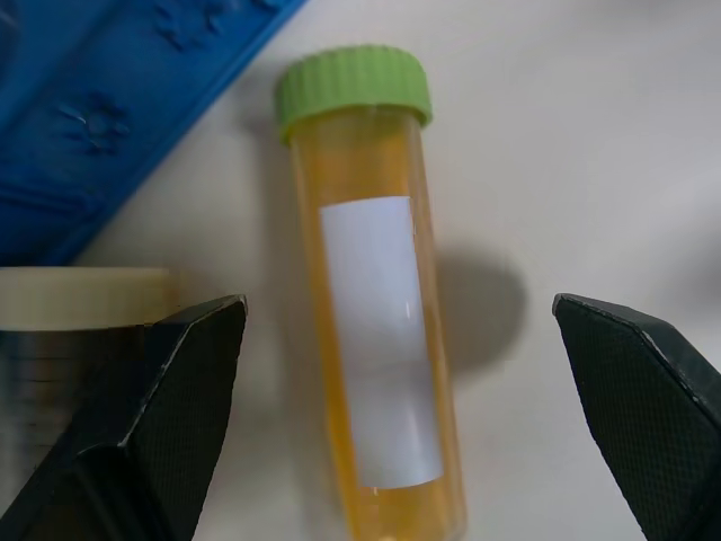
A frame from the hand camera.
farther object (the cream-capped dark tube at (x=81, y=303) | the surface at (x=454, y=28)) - The surface at (x=454, y=28)
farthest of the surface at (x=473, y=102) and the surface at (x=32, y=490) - The surface at (x=473, y=102)
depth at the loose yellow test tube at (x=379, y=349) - 0.093 metres
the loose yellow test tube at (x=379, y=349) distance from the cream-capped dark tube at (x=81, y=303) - 0.061 metres
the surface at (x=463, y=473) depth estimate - 0.107 metres
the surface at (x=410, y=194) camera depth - 0.096 metres
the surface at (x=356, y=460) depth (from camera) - 0.095 metres
